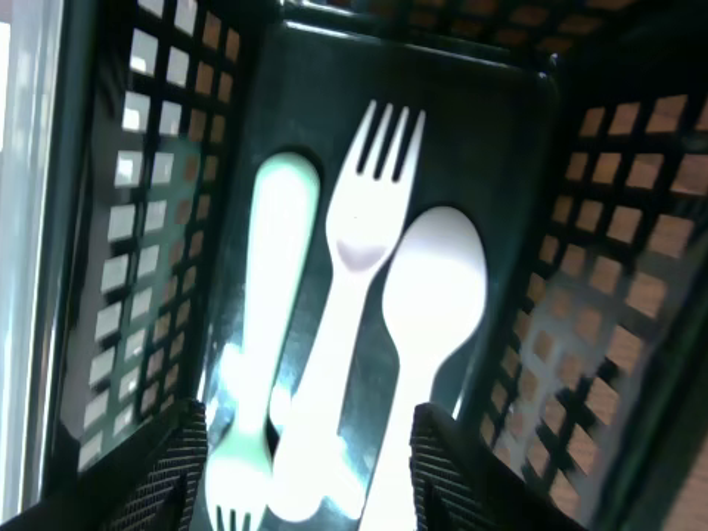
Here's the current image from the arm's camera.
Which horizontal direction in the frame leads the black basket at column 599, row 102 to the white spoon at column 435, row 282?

left

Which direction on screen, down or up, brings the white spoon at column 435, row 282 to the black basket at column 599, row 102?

up

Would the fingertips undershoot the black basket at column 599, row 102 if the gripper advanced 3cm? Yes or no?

yes

